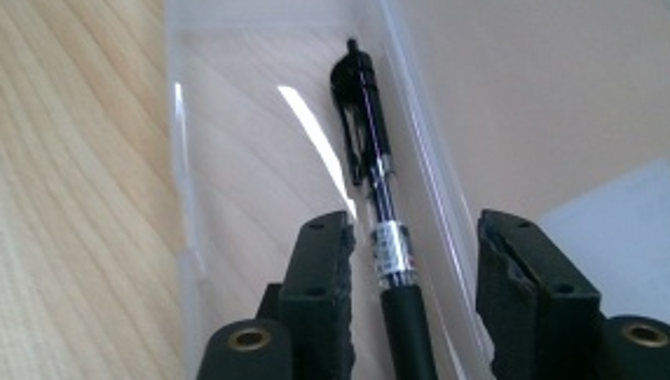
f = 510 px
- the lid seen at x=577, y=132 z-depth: 19 cm
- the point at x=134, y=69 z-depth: 18 cm
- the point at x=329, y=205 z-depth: 16 cm
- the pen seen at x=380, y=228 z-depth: 14 cm
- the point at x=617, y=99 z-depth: 20 cm
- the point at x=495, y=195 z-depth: 17 cm
